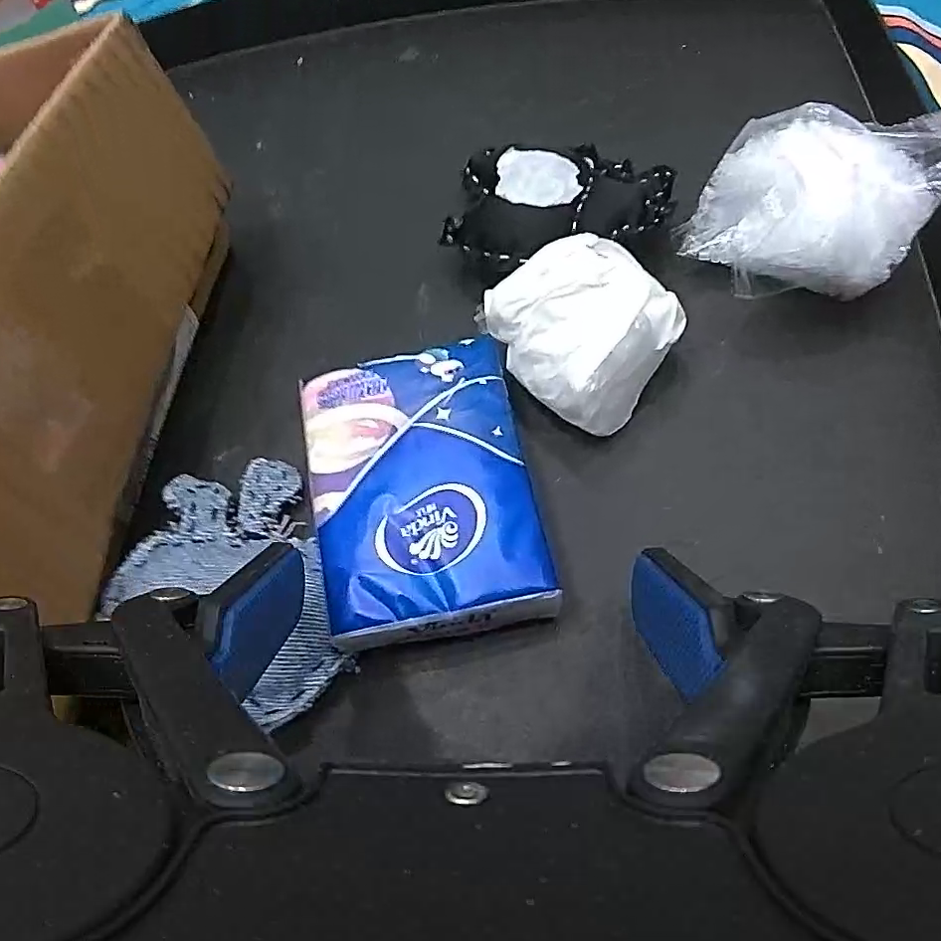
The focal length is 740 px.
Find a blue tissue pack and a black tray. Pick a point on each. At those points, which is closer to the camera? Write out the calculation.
Blue tissue pack: at (428, 487), depth ≈ 16.5 cm
Black tray: at (933, 282), depth ≈ 19.1 cm
Depths: 16.5 < 19.1
Closer: blue tissue pack
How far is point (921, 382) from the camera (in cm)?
17.9
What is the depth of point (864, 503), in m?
0.17
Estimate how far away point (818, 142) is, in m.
0.18
